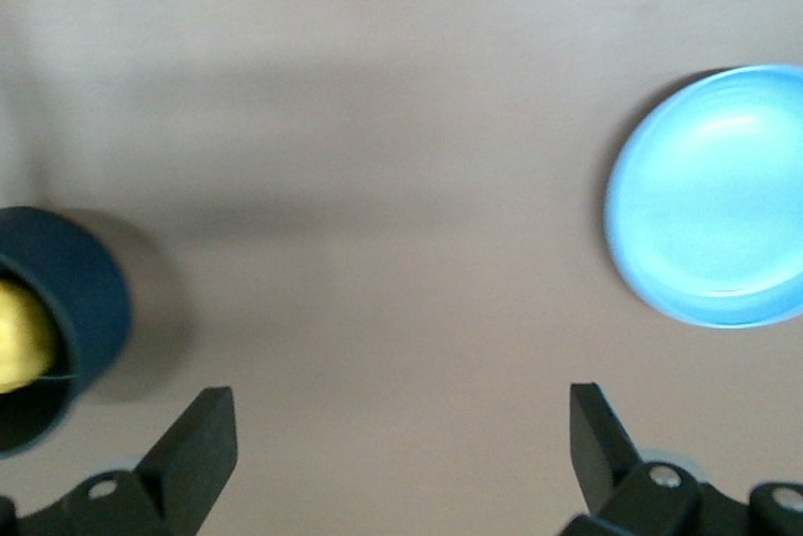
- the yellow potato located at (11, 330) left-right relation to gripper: left
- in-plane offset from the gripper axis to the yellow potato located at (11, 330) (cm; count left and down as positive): [30.9, 7.8]
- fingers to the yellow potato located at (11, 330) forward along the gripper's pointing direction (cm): 25.4
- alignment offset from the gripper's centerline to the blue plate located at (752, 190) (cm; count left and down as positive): [-24.5, -2.7]
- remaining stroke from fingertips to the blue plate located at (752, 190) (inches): 10.2
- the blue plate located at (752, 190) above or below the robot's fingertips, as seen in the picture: above
